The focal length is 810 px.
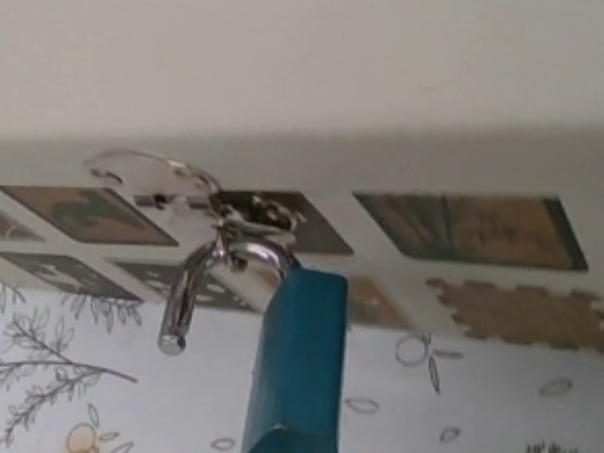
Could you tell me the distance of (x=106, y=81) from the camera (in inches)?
4.47

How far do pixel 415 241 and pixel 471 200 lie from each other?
1.9cm

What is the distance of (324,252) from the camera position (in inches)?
5.12

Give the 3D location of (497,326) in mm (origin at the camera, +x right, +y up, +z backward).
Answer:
(35, -18, -147)

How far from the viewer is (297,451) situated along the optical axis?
0.096 meters

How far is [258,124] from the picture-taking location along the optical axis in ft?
0.318

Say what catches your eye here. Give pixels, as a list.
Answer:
- ring (143, 171)

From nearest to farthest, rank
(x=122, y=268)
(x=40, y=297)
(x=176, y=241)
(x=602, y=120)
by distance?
(x=602, y=120)
(x=176, y=241)
(x=122, y=268)
(x=40, y=297)

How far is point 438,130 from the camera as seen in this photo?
0.086 m

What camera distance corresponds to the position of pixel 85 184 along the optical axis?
0.129 metres

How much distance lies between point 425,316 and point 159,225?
52 mm

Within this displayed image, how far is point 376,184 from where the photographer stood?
0.101 m

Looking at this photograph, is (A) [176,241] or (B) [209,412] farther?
(B) [209,412]

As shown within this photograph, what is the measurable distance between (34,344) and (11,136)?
111 mm

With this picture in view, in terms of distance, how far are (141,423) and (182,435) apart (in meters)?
0.013

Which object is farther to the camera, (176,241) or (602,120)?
(176,241)

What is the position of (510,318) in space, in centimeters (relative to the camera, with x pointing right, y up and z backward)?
(3.6, -1.6, -14.1)

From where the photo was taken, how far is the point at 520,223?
0.102m
